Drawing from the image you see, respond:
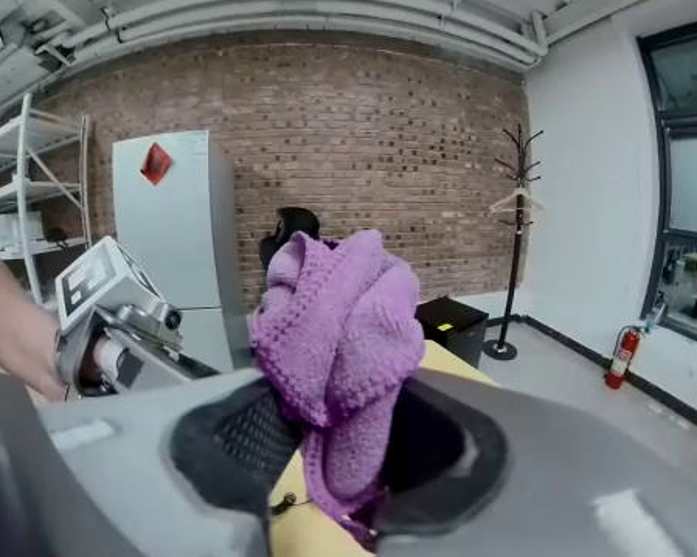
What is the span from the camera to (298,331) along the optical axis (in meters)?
0.081

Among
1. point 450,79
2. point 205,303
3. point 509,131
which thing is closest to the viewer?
point 205,303

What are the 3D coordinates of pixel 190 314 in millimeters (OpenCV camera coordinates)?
(-776, 192, 1030)

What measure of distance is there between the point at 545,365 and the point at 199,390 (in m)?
2.219

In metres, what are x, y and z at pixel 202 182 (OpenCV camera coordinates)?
(-0.646, -0.414, 0.879)

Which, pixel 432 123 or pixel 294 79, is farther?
pixel 432 123

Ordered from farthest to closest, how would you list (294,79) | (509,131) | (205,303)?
(509,131) > (294,79) > (205,303)

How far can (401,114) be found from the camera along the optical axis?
1469 millimetres

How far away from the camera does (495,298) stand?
6.886 ft

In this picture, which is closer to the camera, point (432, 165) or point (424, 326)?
point (424, 326)

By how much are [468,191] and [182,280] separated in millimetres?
2058

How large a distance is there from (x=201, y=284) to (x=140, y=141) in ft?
2.403

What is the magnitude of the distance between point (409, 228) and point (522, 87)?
6.218 ft

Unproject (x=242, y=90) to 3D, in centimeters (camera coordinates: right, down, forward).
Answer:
(-72.8, -127.8, 123.0)

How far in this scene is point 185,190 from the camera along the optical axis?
86.7 cm

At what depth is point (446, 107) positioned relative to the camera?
150.2cm

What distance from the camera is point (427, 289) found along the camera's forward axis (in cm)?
192.6

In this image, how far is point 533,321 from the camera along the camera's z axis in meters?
2.013

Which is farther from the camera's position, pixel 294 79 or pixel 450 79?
pixel 450 79

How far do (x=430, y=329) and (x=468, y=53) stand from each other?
7.408 feet

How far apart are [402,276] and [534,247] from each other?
2576 millimetres

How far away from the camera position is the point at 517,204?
4.615 feet

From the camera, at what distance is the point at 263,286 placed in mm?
1681
